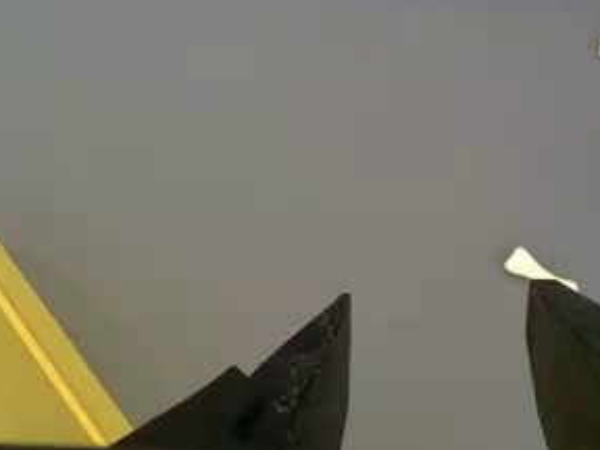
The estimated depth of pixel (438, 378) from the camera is 216mm.
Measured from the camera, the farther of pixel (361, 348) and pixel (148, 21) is pixel (148, 21).
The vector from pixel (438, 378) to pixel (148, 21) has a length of 174mm.
